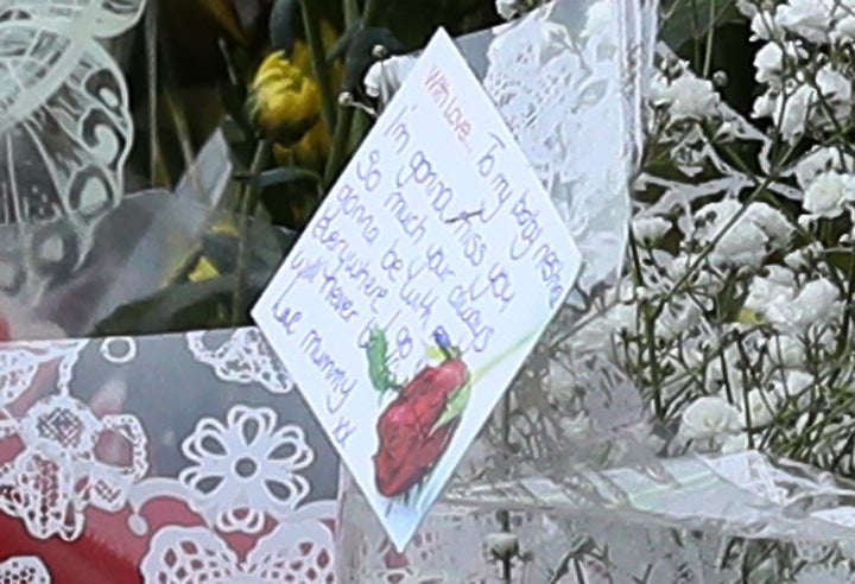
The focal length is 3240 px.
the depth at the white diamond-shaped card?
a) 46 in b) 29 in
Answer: b
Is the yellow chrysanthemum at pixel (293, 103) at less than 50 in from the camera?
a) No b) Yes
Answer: b
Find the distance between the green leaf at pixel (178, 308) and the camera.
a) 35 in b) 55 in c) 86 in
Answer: a
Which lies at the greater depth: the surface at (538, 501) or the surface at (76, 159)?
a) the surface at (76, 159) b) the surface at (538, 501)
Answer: a
